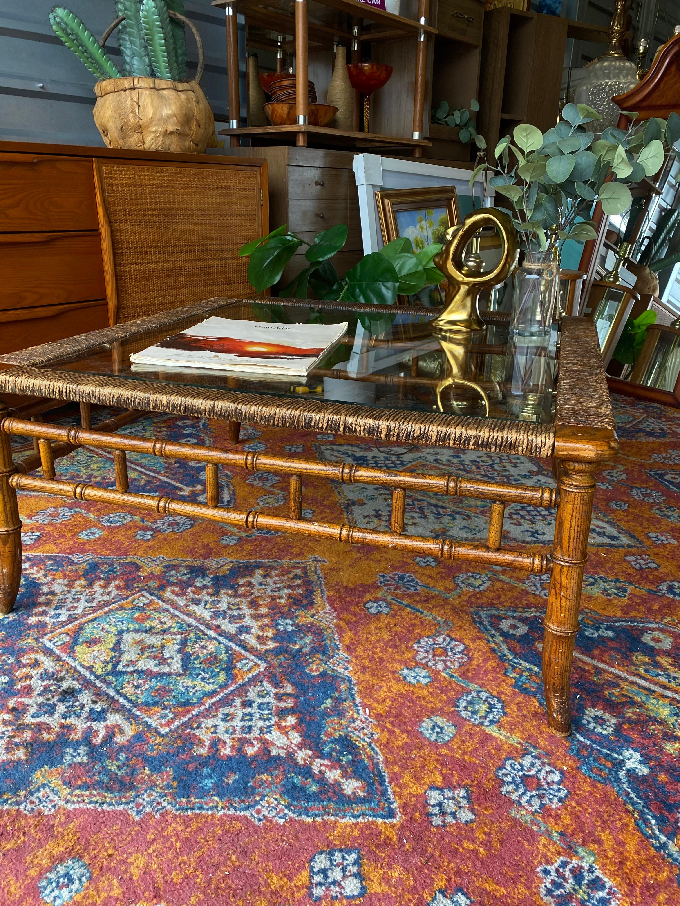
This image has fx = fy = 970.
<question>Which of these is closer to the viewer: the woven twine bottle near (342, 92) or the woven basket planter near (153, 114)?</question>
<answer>the woven basket planter</answer>
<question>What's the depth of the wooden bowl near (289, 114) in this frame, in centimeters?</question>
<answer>301.4 centimeters</answer>
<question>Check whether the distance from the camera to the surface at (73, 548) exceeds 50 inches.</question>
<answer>yes</answer>
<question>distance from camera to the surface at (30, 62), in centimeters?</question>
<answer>278.4 centimeters</answer>
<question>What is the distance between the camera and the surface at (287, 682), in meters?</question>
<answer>1.742 meters</answer>
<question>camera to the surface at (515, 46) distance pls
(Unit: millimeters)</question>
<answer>3791 millimeters</answer>
